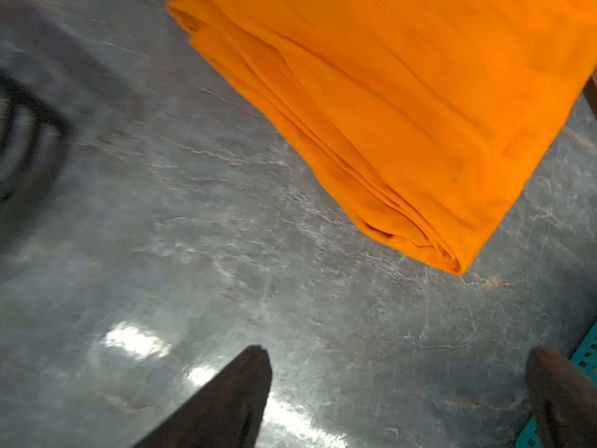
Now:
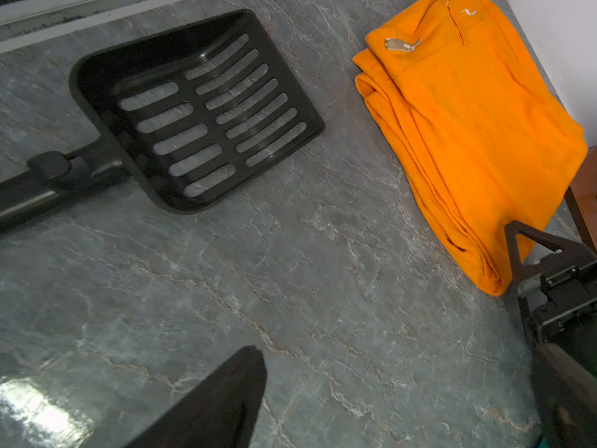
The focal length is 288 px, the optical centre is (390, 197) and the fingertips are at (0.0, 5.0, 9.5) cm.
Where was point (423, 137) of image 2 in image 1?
[297, 83]
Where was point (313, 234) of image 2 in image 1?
[156, 264]
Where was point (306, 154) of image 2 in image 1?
[116, 156]
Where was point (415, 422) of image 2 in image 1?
[350, 435]
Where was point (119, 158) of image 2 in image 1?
out of view
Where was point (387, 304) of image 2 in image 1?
[290, 320]
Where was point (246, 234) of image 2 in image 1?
[49, 290]
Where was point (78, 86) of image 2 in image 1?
out of view
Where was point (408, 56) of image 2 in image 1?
out of view
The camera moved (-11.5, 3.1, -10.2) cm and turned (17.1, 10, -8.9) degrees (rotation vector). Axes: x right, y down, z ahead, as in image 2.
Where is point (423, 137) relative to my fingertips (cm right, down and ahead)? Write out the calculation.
Match in image 1: (297, 83)
Lens distortion: small
With the camera's turn undone = (297, 83) rotated by (-17.1, -10, 8.9) degrees = (260, 154)
Disparity in x = 260 - 423 = -163 px
Pixels from centre = 260 - 390 = -130 px
Depth = (focal length × move right - pixels from centre × move ahead) / disparity = (288 × (-11.5) - (-130) × (-10.2)) / (-163) = (-3312 - 1326) / (-163) = -4638 / (-163) = 28.5 cm
Right of the camera ≈ 3.2 cm
Down from the camera ≈ -5.5 cm
From the fingertips = (right, down, depth) - fingertips = (3.2, -5.5, 28.5) - (0.0, 5.0, 9.5) = (3.2, -10.5, 19.0) cm
Is that point where the fingertips would close? no
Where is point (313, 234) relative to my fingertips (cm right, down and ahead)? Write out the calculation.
Match in image 1: (156, 264)
Lens distortion: small
With the camera's turn undone = (156, 264) rotated by (-17.1, -10, 8.9) degrees = (1, 333)
Disparity in x = 1 - 313 = -312 px
Pixels from centre = 1 - 390 = -389 px
Depth = (focal length × move right - pixels from centre × move ahead) / disparity = (288 × (-11.5) - (-389) × (-10.2)) / (-312) = (-3312 - 3967.8) / (-312) = -7279.8 / (-312) = 23.3 cm
Right of the camera = (x - centre x) × depth / focal length = (313 - 390) × 23.3 / 288 = -6.2 cm
Down from the camera = (y - centre y) × depth / focal length = (234 - 197) × 23.3 / 288 = 3.0 cm
From the fingertips = (right, down, depth) - fingertips = (-6.2, 3.0, 23.3) - (0.0, 5.0, 9.5) = (-6.2, -2.0, 13.8) cm
Is that point where the fingertips would close? no
